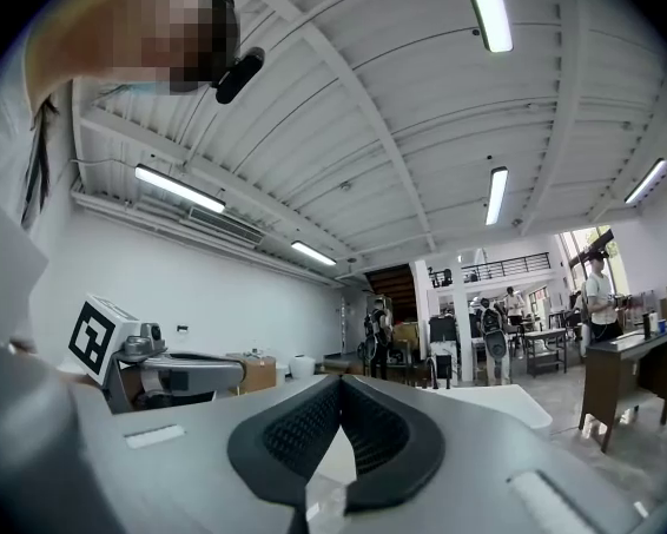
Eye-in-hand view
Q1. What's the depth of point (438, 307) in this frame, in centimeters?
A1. 440.5 centimeters

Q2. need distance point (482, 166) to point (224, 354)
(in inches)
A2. 180.8 inches

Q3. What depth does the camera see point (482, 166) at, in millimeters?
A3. 1542 millimeters

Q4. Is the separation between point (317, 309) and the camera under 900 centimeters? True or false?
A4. true

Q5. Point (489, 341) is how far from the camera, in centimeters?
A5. 192.7 centimeters

